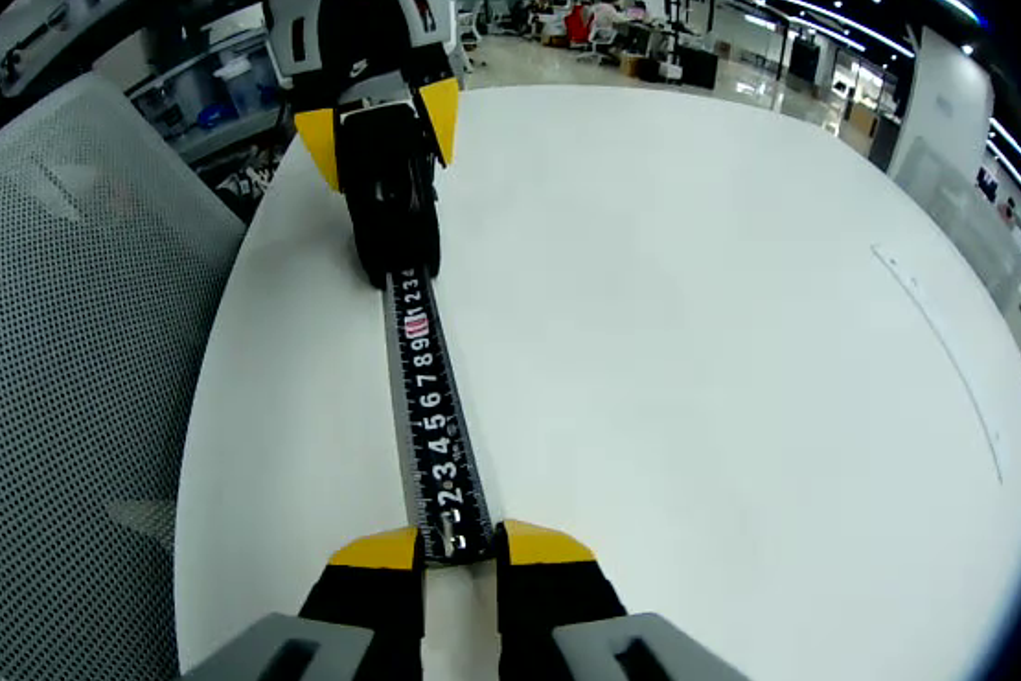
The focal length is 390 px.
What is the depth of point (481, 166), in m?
0.298
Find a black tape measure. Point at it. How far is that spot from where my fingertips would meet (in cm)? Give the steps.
Where the fingertips would meet: pixel (476, 520), depth ≈ 12.5 cm
Black tape measure: pixel (440, 466), depth ≈ 12.9 cm
Forward = object depth − fingertip depth = 12.9 − 12.5 = 0.4 cm
Right of the fingertips ≈ -1.2 cm
Down from the fingertips ≈ -1.9 cm
Straight-line distance = √(forward² + right² + down²) = √(0.4² + (-1.2)² + (-1.9)²) = 2.3 cm
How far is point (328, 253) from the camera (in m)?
0.237
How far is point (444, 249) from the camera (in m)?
0.227
